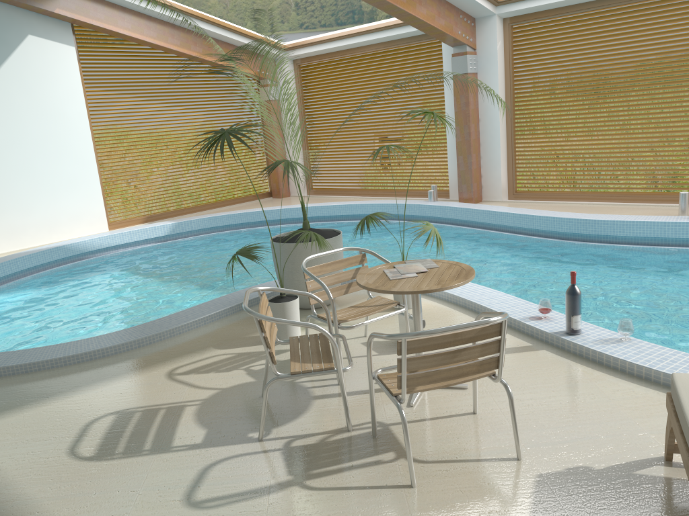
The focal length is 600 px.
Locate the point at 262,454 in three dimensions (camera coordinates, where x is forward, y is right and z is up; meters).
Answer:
(3.09, -0.43, -1.02)

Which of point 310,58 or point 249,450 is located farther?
point 310,58

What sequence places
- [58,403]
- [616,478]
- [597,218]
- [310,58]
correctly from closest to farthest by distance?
[616,478]
[58,403]
[597,218]
[310,58]

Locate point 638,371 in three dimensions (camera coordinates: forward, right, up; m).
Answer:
(3.54, 1.74, -0.68)

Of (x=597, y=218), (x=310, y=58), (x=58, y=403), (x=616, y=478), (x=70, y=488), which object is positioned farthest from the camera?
(x=310, y=58)

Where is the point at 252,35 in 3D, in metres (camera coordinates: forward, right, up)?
(12.11, -1.86, 4.53)

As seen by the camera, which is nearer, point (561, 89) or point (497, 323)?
point (497, 323)

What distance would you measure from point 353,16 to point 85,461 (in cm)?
1674

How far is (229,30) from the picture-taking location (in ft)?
38.7

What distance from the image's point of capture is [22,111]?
9.77m

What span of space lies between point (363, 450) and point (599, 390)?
1445 mm

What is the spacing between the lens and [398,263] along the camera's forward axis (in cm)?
382

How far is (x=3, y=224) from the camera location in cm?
970

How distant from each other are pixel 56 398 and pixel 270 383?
1.79 m

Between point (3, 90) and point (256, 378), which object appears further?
point (3, 90)

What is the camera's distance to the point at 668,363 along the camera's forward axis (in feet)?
11.5

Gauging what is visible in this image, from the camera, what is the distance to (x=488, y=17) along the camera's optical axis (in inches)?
383

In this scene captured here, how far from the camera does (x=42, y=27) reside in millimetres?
9876

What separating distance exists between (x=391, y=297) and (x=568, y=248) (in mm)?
3380

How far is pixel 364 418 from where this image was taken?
3.36 metres

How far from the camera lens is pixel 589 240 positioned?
8003 millimetres

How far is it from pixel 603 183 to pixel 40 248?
9036 mm

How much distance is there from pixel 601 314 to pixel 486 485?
3172 millimetres
